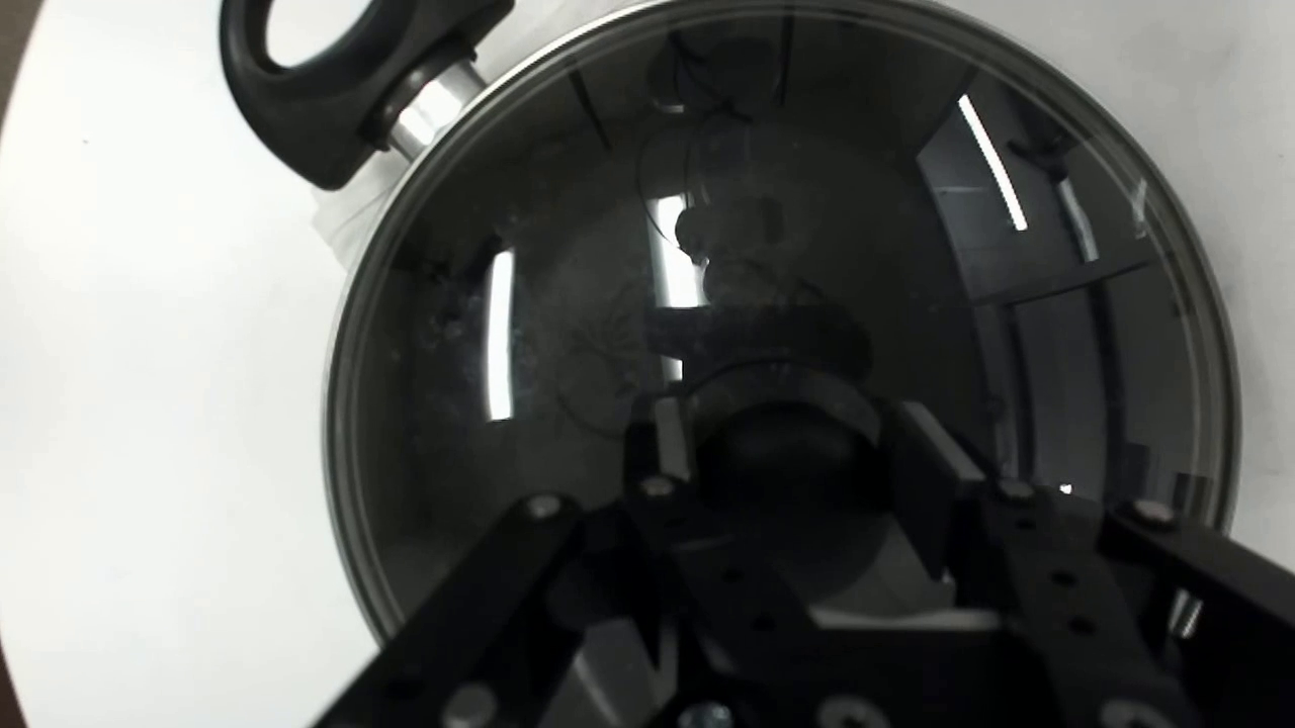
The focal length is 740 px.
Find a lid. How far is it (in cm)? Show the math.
Pixel: (811, 190)
Opposite edges: (337, 343), (1192, 233)
Size in the image = √((1192 − 337)² + (343 − 233)²) = 862 px
Actual size ≈ 23.7 cm
Depth = focal length × actual size ÷ size in the image = 740 × 23.7 ÷ 862 = 20.3 cm
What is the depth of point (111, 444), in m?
0.332
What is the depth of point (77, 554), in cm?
33.9
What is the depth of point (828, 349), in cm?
20.3
